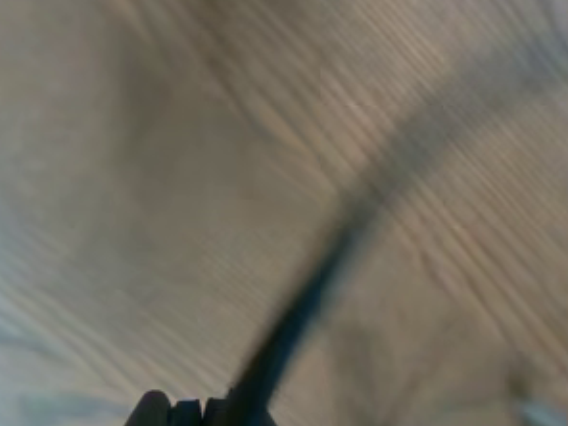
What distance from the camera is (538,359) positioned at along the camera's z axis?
0.516 meters

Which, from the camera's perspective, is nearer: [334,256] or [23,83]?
[23,83]

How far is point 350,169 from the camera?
43.3cm

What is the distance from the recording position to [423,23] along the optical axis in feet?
1.500

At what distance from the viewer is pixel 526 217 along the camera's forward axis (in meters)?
0.506

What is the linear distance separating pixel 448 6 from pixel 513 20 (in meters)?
0.061

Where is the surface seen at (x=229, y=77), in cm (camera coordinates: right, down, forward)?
(-3.5, -8.5, 39.1)

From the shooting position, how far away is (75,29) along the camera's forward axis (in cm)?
34.6

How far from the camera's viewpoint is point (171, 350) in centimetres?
37.9

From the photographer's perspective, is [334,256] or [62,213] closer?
[62,213]

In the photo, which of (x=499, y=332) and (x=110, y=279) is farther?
(x=499, y=332)

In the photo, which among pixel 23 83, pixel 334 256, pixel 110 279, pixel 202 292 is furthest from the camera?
pixel 334 256

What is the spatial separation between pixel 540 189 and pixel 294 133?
8.54 inches

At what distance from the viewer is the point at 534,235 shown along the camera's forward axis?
51.0 centimetres

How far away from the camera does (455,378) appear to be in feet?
1.572

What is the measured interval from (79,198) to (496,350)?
33.2 centimetres

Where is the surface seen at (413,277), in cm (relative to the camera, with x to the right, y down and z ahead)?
(9.0, 4.6, 45.9)

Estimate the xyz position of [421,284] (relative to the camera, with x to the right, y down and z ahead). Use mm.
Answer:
(96, 51, 462)

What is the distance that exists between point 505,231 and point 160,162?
27.5cm

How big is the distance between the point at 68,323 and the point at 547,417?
0.385m

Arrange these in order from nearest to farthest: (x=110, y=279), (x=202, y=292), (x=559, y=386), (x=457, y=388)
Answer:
(x=110, y=279) → (x=202, y=292) → (x=457, y=388) → (x=559, y=386)

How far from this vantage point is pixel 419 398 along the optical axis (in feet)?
1.525

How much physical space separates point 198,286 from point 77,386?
3.66 inches
